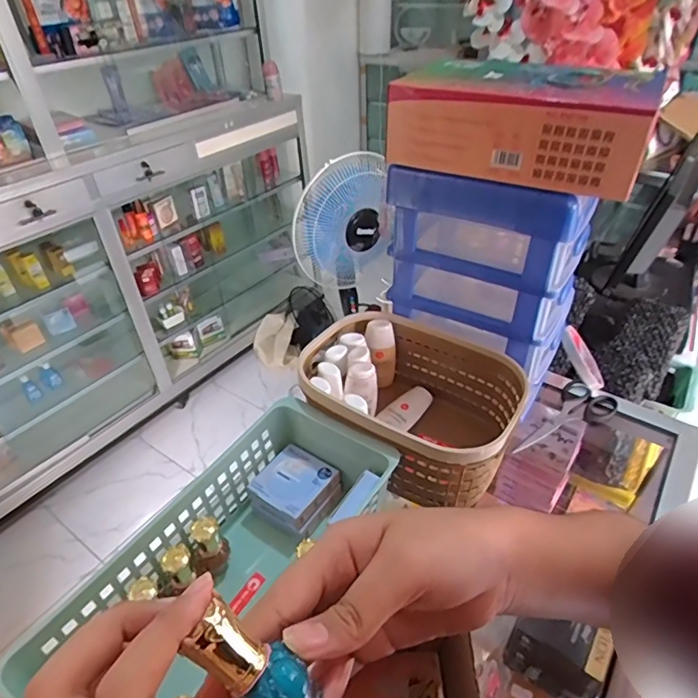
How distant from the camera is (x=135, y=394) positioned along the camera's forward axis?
1809 mm

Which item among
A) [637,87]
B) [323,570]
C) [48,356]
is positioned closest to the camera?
[323,570]

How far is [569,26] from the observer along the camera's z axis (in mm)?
884

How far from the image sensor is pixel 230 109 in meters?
1.71

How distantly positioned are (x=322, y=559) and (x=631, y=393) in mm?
632

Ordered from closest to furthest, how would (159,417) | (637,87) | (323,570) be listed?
(323,570), (637,87), (159,417)

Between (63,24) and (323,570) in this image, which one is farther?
(63,24)

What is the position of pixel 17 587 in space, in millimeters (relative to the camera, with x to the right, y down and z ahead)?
(-964, 694, 1442)

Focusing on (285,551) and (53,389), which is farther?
(53,389)

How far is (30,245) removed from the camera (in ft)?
4.88

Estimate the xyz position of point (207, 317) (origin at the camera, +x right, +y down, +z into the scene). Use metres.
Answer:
(-0.575, -0.127, 2.017)

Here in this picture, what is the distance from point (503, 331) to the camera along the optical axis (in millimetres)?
510

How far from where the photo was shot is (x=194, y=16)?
1838 mm

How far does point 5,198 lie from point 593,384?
146.8cm

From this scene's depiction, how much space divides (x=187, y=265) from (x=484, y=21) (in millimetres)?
1255

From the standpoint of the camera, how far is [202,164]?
176.2cm

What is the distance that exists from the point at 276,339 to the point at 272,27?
1.33m

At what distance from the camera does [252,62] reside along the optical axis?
2.08 meters

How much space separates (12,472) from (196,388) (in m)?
0.68

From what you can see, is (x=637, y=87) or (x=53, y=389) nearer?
(x=637, y=87)

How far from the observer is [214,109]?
5.440 feet

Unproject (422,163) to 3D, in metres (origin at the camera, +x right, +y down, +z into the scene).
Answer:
(0.067, -0.168, 0.450)

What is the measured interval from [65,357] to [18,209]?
0.72 meters
